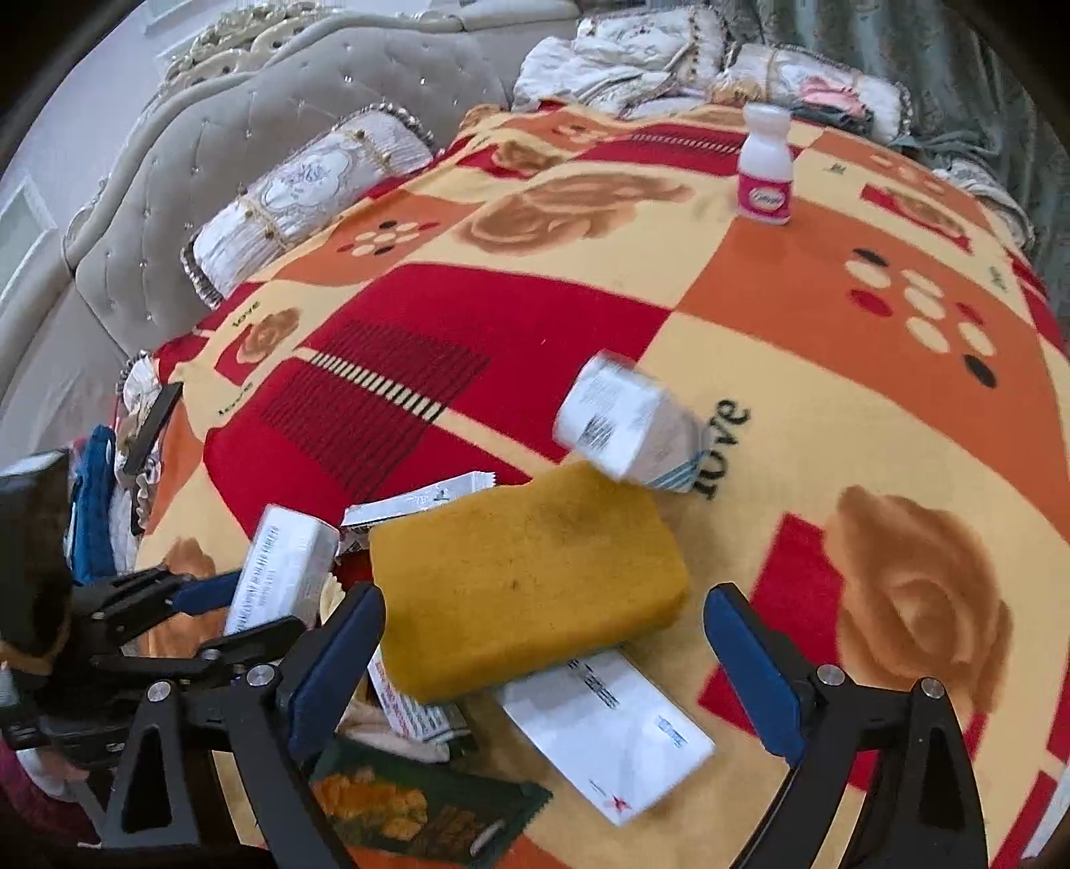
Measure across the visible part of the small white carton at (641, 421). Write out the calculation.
Real size ≈ 3.0 cm
Edges: (606, 474), (663, 389)
Size in pixels = √((663 − 606)² + (474 − 389)²) = 102 px
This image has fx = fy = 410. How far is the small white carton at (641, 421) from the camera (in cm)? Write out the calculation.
Distance from the camera = focal length × real size / size in pixels = 410 × 3.0 / 102 = 12.1 cm
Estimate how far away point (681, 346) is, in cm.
20.8
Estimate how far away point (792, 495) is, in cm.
15.5
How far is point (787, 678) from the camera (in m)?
0.067
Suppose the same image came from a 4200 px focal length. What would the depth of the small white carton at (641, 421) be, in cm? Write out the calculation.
Distance from the camera = focal length × real size / size in pixels = 4200 × 3.0 / 102 = 123.5 cm
